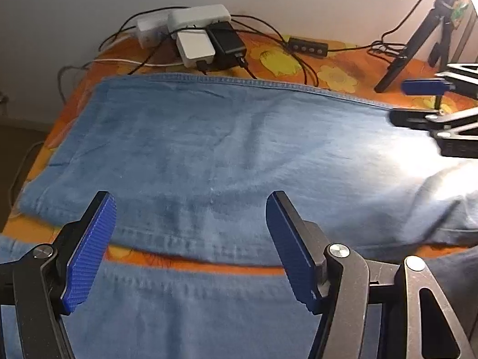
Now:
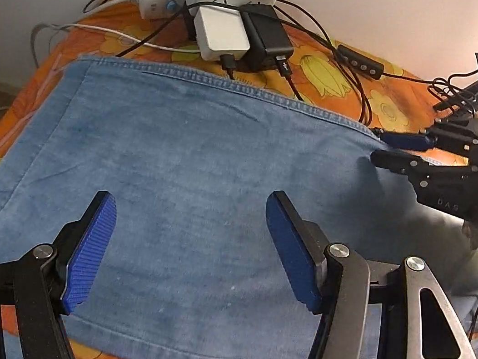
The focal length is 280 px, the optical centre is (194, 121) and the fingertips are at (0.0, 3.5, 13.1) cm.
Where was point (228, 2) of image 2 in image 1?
[196, 25]
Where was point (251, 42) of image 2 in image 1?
[215, 49]
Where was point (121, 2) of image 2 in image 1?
[125, 39]
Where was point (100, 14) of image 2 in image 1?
[111, 50]
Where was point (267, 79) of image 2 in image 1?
[233, 73]
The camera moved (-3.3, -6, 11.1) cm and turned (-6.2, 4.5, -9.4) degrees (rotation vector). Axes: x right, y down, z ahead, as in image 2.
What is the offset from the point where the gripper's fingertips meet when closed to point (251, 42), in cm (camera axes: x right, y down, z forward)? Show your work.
Same point in image 1: (215, 49)
Lens distortion: small
With the camera's turn undone = (215, 49) rotated by (6.2, -4.5, 9.4) degrees = (208, 19)
Parallax in x = 208 − 251 = -43 px
Pixels from centre = 208 − 194 = 14 px
Depth = (focal length × move right − pixels from centre × move ahead) / parallax = (280 × (-3.3) − 14 × 11.1) / (-43) = (-924 − 155.4) / (-43) = -1079.4 / (-43) = 25.1 cm
Right of the camera ≈ 5.3 cm
Down from the camera ≈ -7.4 cm
From the fingertips = (right, down, depth) − fingertips = (5.3, -7.4, 25.1) − (0.0, 3.5, 13.1) = (5.3, -10.9, 12.0) cm
Would closing now pinch that exact spot? no
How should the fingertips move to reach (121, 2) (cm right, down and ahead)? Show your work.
Same point in image 1: (125, 39)
Lens distortion: too large to triangulate
Depth by eye ≈ 28.5 cm
Right of the camera ≈ -8.0 cm
Down from the camera ≈ -13.2 cm
From the fingertips = (right, down, depth) − fingertips = (-8.0, -13.2, 28.5) − (0.0, 3.5, 13.1) = (-8.0, -16.7, 15.4) cm
Would closing now pinch that exact spot? no
